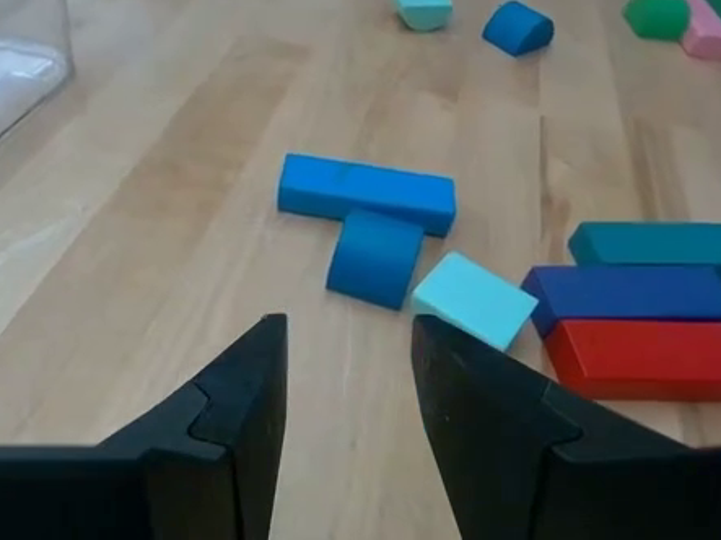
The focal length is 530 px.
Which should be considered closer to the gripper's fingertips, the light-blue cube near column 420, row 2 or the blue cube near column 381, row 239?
The blue cube.
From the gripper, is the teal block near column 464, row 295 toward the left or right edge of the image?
Right.
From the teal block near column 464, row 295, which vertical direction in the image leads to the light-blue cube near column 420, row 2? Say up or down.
Up.
